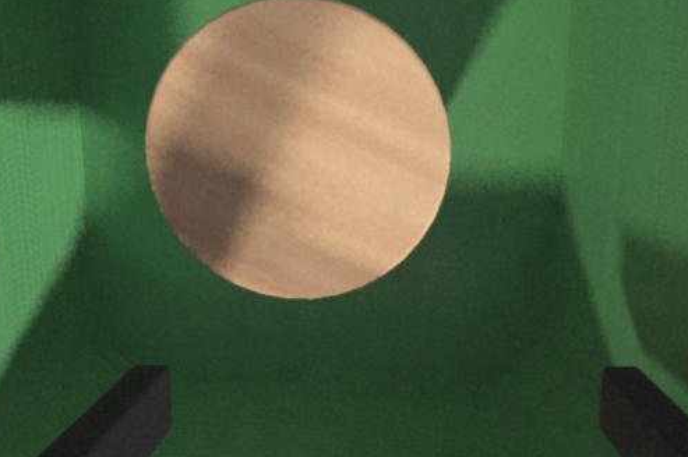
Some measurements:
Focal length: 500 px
| fingertip plane to the bin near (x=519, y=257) | 7 centimeters. |
| fingertip plane to pixel (x=3, y=381) | 3 centimeters. |
| fingertip-to-bin lateral offset | Right by 5 centimeters. |
| fingertip-to-cylinder displacement | Left by 2 centimeters, then up by 5 centimeters, then back by 1 centimeter. |
| Cam view up-or-down from the tool axis for the bin | Up. |
| pixel (x=3, y=381) L/R of the gripper | Left. |
